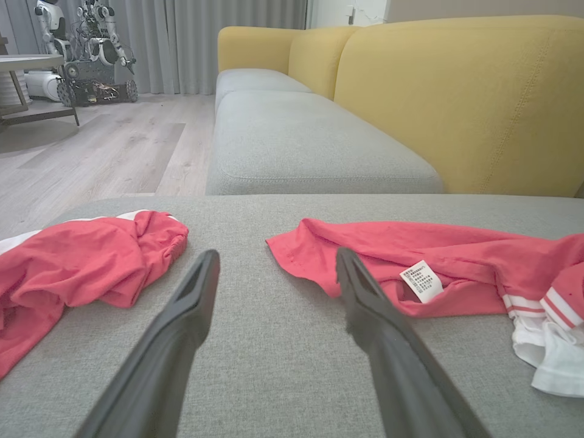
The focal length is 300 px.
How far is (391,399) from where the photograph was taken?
0.207ft

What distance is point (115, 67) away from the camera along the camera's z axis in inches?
110.06

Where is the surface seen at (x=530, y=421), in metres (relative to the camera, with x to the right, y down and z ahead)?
(0.167, 0.141, 0.200)

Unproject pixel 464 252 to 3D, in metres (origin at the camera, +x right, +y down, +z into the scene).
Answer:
(0.168, 0.032, 0.294)

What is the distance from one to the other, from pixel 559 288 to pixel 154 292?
354 millimetres

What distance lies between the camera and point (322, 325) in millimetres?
250

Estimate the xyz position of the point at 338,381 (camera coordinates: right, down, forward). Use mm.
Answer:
(34, 118, 212)

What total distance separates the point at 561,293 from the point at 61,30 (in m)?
3.884

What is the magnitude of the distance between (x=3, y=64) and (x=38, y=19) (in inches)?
72.44

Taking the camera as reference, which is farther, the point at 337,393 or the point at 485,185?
the point at 485,185

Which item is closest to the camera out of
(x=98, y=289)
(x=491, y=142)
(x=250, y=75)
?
(x=98, y=289)

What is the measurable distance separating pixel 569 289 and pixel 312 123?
0.768m

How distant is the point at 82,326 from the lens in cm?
23.2

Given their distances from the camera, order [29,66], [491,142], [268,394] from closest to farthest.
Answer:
[268,394], [491,142], [29,66]

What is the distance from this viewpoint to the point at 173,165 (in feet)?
4.987

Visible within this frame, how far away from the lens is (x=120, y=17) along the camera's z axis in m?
2.962

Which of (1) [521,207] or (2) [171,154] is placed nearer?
(1) [521,207]

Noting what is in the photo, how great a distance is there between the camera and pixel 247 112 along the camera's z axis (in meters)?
1.015

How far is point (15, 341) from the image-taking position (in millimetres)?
210

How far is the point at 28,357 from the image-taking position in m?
0.207

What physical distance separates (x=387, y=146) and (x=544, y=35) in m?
0.363

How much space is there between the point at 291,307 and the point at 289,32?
2.891m
